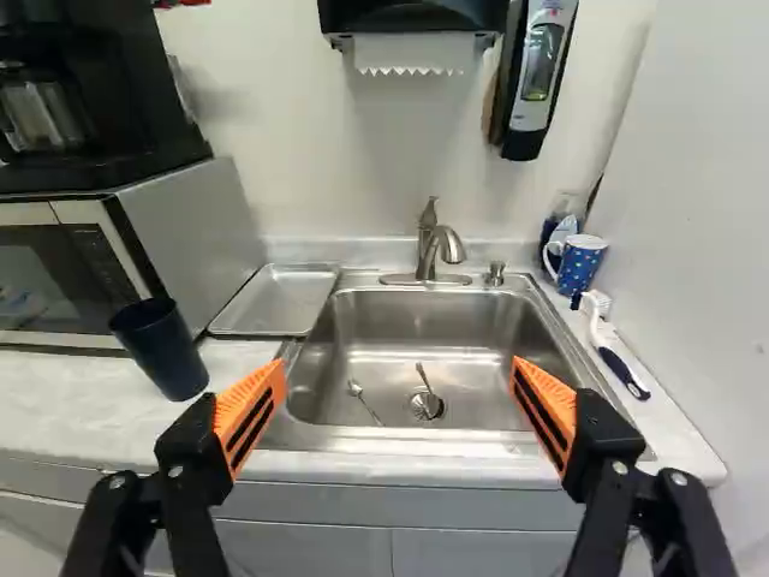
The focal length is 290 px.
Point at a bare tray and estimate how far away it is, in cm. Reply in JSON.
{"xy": [279, 302], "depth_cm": 70.2}
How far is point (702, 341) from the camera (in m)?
0.411
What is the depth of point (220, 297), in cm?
63.1
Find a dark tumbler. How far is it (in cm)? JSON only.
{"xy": [162, 351], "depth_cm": 41.1}
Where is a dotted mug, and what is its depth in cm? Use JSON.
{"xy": [579, 263], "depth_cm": 64.0}
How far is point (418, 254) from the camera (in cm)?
74.5
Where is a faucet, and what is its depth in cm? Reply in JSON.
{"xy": [429, 253], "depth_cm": 68.8}
